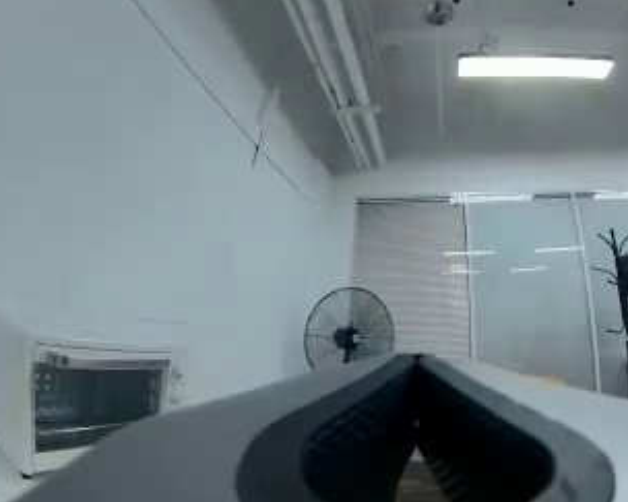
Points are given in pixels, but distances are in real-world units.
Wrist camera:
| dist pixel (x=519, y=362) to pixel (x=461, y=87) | 2.73 metres |
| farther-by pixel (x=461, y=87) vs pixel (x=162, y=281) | 1.36 metres |
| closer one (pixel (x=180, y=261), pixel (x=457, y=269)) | pixel (x=180, y=261) |
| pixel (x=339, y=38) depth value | 1.61 metres |
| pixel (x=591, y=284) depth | 2.02 metres |
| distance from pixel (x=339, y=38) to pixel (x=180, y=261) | 1.48 metres |
